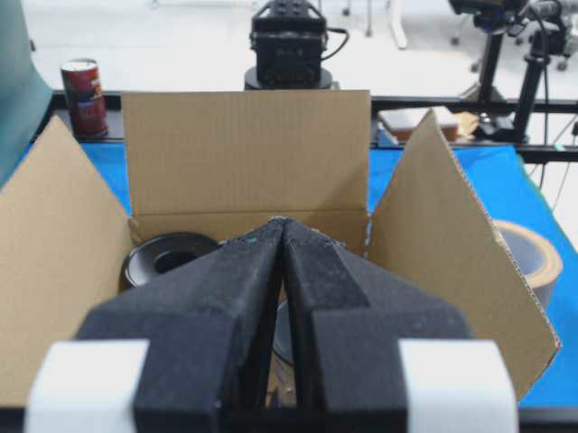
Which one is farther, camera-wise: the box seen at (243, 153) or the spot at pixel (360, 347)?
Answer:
the box seen at (243, 153)
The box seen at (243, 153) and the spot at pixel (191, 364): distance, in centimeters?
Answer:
~36.7 cm
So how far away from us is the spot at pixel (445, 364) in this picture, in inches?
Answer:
~2.6 in
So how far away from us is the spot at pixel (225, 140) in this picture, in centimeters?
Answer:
~42.0 cm
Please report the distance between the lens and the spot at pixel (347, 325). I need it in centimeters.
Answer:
~7.1 cm
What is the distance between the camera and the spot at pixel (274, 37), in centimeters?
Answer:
~56.6 cm
